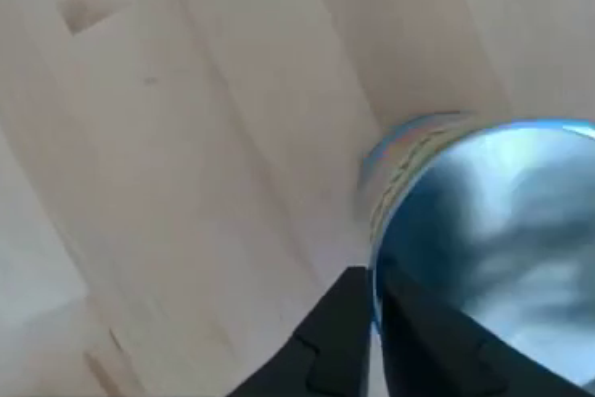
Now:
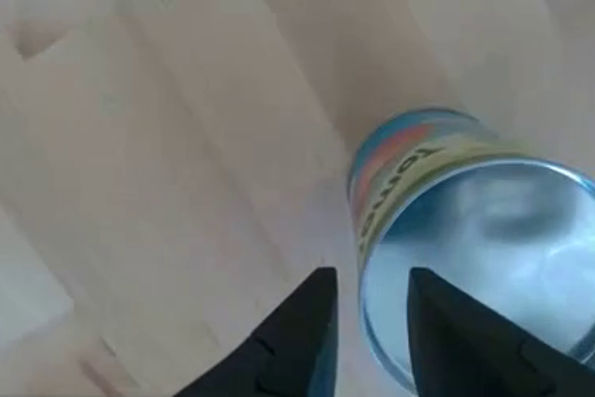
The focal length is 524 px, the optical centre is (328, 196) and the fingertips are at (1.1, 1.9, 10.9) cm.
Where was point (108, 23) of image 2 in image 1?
[158, 4]
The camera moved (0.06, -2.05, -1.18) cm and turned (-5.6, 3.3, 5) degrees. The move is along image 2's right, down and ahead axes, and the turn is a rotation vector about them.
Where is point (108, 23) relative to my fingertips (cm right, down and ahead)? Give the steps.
Match in image 1: (158, 4)
Lens distortion: small
Without the rotation = (158, 4) rotated by (5.6, -3.3, -5) degrees = (97, -43)
Shift in y = -43 - 23 = -66 px
Pixels from centre = -43 - 196 = -239 px
Depth = (focal length * move down - pixels from centre * move ahead) / shift = (524 * (-2.05) - (-239) * (-1.18)) / (-66) = (-1074.2 - 282.02) / (-66) = -1356.22 / (-66) = 20.5 cm
Right of the camera = (x - centre x) * depth / focal length = (108 - 328) * 20.5 / 524 = -8.6 cm
Down from the camera = (y - centre y) * depth / focal length = (23 - 196) * 20.5 / 524 = -6.8 cm
From the fingertips = (right, down, depth) - fingertips = (-8.6, -6.8, 20.5) - (1.1, 1.9, 10.9) = (-9.7, -8.7, 9.6) cm
Would the fingertips close on that exact spot? no
